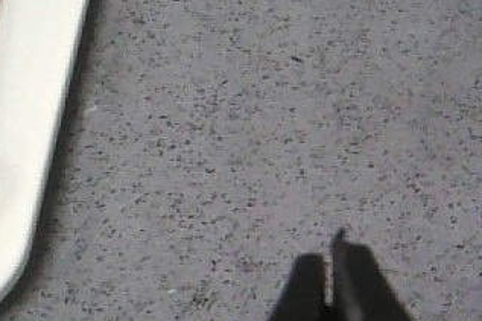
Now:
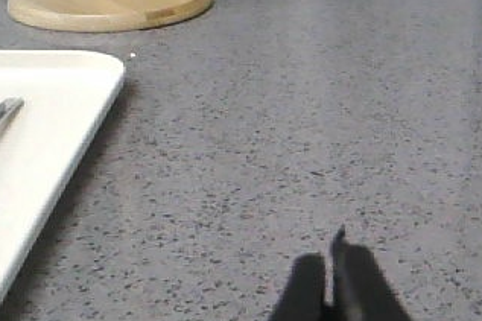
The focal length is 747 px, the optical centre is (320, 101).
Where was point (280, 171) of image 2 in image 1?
[263, 56]
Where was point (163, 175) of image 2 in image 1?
[154, 65]
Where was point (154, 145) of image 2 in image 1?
[141, 24]
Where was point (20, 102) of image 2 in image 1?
out of view
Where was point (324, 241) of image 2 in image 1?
[304, 144]
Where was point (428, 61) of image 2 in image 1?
out of view
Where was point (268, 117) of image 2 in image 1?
out of view
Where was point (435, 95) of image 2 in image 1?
out of view
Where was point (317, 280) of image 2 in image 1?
on the gripper
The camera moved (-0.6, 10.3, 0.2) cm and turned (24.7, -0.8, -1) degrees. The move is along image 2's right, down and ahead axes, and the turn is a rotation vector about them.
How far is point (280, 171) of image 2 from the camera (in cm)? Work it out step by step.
Same point in image 1: (263, 56)
Lens distortion: small
Corrected for the turn = (263, 56) rotated by (-24.7, 0.8, 1) degrees = (268, 390)
Parallax in y = 390 − 171 = 219 px
Pixels from centre = 390 − 101 = 289 px
Depth = (focal length × move down − pixels from centre × move ahead) / parallax = (747 × 10.3 − 289 × 0.2) / 219 = (7694.1 − 57.8) / 219 = 7636.3 / 219 = 34.9 cm
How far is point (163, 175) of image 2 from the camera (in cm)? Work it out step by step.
Same point in image 1: (154, 65)
Lens distortion: small
Corrected for the turn = (154, 65) rotated by (-24.7, 0.8, 1) degrees = (151, 398)
Parallax in y = 398 − 175 = 223 px
Pixels from centre = 398 − 101 = 297 px
Depth = (focal length × move down − pixels from centre × move ahead) / parallax = (747 × 10.3 − 297 × 0.2) / 223 = (7694.1 − 59.4) / 223 = 7634.7 / 223 = 34.2 cm
